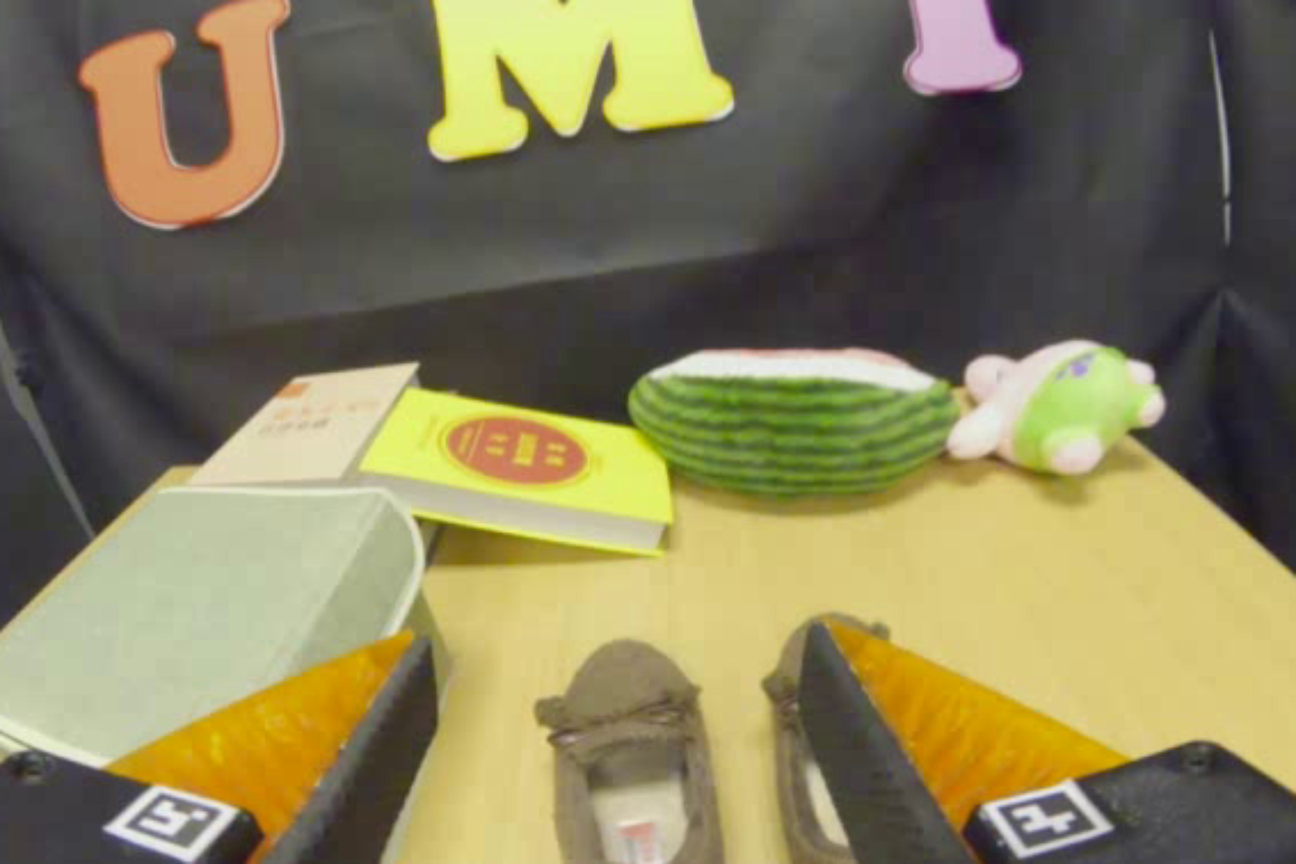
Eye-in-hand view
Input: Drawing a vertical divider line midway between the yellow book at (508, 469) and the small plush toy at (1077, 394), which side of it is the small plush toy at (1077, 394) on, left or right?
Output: right
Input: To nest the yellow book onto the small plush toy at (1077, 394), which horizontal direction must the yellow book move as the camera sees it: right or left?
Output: right
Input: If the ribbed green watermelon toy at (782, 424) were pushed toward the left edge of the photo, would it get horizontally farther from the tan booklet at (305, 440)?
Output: no
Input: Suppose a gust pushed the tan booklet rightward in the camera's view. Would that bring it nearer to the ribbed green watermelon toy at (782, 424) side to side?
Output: yes
